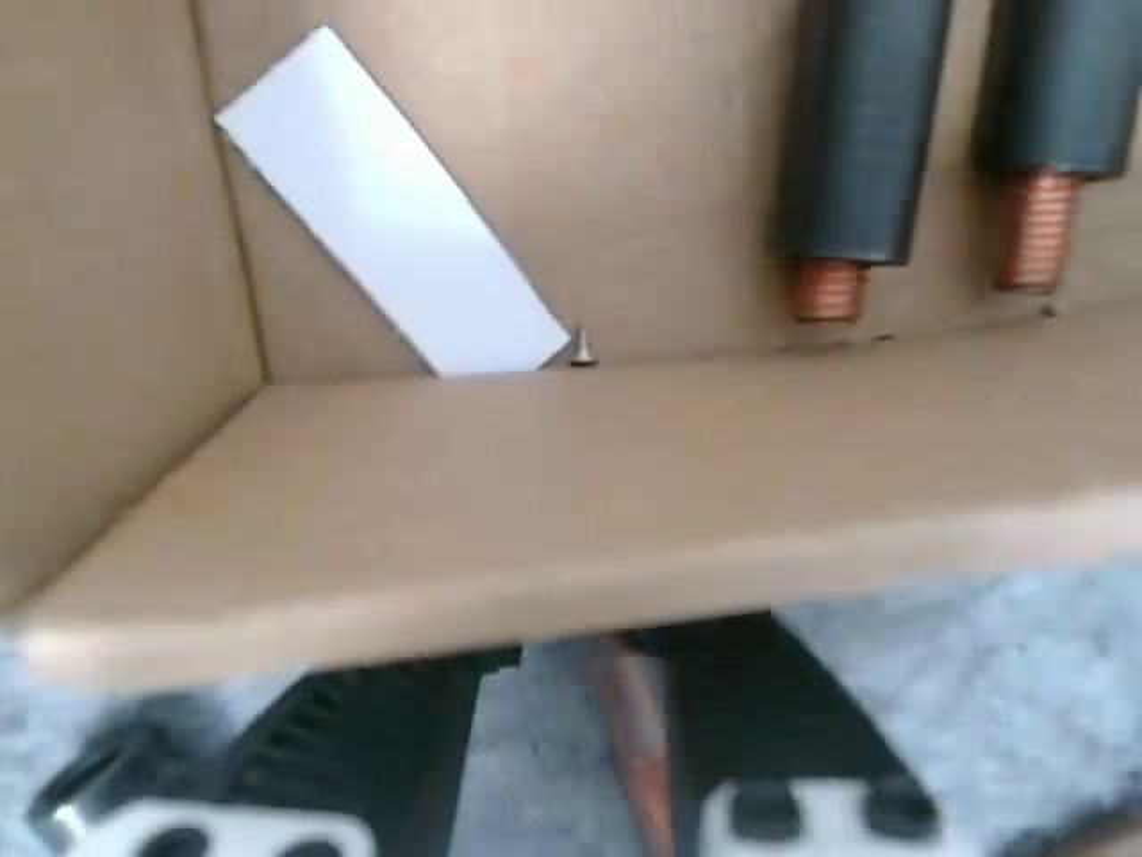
real length of the copper bolt at 1044,195? I need it in inches. Number only.

0.6

Compute the depth of the cardboard box at 243,490 in camera coordinates. I need it in inches. Number only.

2.8

